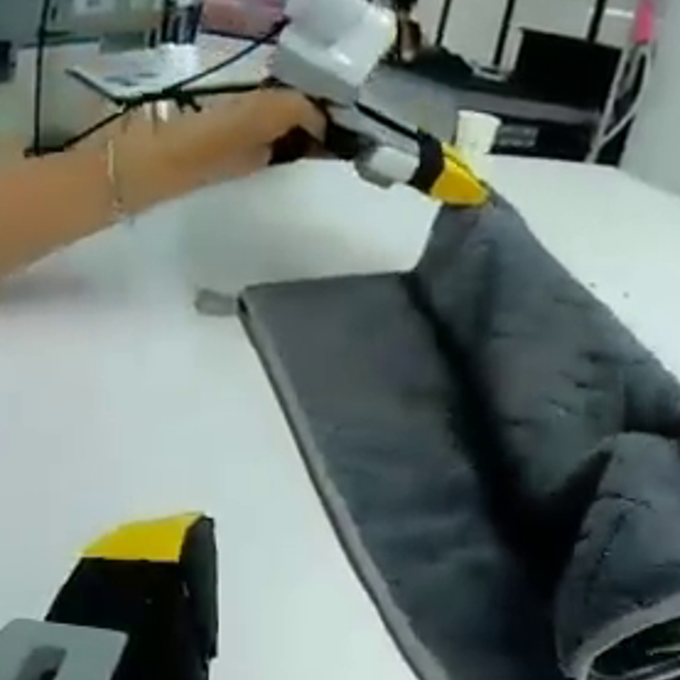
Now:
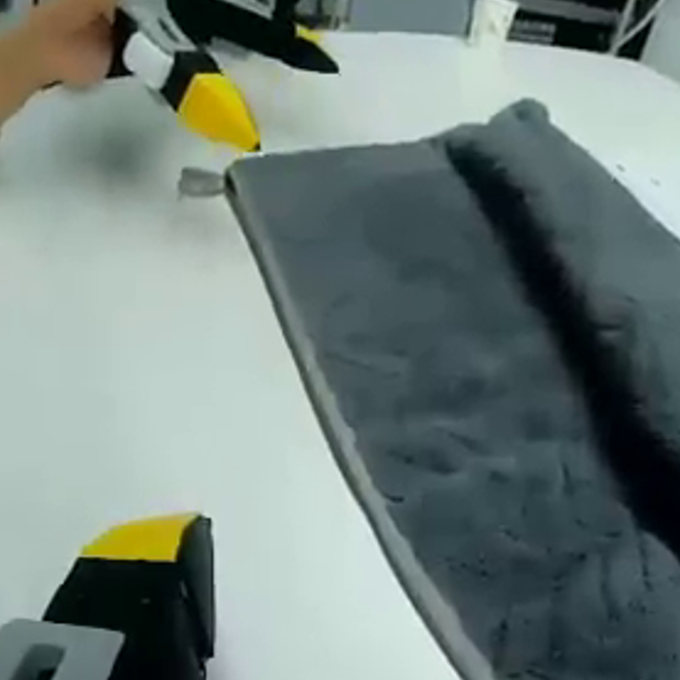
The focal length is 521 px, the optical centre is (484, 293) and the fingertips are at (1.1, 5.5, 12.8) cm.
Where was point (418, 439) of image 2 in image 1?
[413, 532]
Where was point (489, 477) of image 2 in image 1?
[471, 562]
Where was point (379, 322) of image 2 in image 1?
[378, 436]
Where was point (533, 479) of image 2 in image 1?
[508, 564]
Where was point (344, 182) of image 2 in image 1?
[342, 309]
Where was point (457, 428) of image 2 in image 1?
[445, 523]
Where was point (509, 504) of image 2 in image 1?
[487, 584]
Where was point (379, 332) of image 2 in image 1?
[379, 444]
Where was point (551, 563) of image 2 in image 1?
[522, 629]
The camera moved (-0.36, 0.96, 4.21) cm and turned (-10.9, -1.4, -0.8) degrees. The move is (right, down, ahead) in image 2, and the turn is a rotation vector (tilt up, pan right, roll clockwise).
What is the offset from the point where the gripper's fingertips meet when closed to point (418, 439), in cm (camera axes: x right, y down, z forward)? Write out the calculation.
In image 1: (413, 532)
Lens distortion: too large to triangulate
Depth by eye ≈ 17.6 cm
Right of the camera ≈ -2.3 cm
Down from the camera ≈ 5.1 cm
From the fingertips = (right, down, depth) - fingertips = (-2.3, 5.1, 17.6) - (1.1, 5.5, 12.8) = (-3.4, -0.4, 4.8) cm
Between the fingers? no
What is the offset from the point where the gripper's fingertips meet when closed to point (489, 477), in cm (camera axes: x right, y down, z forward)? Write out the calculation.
In image 1: (471, 562)
Lens distortion: too large to triangulate
Depth by eye ≈ 16.8 cm
Right of the camera ≈ 0.2 cm
Down from the camera ≈ 6.2 cm
From the fingertips = (right, down, depth) - fingertips = (0.2, 6.2, 16.8) - (1.1, 5.5, 12.8) = (-0.9, 0.7, 4.0) cm
Between the fingers? no
